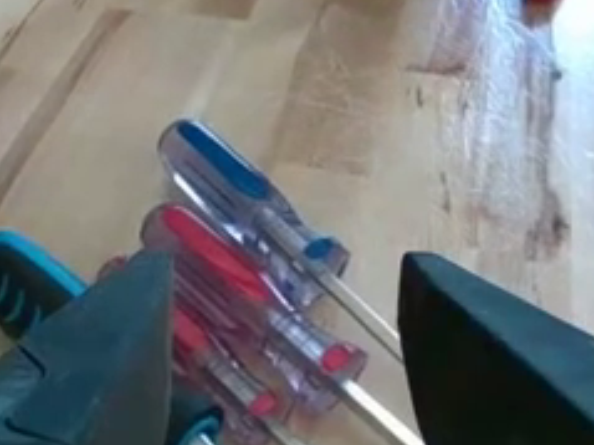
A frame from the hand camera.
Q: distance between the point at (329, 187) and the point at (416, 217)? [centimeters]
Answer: 4 centimeters
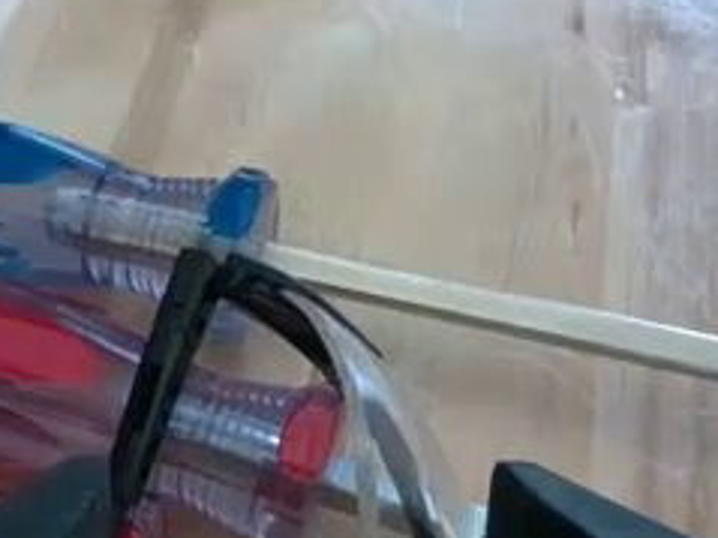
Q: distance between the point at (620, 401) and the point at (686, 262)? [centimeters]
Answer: 3 centimeters
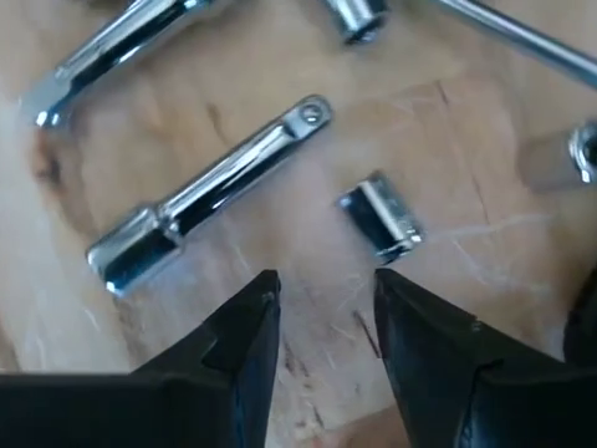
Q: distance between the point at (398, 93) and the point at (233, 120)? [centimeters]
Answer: 5 centimeters
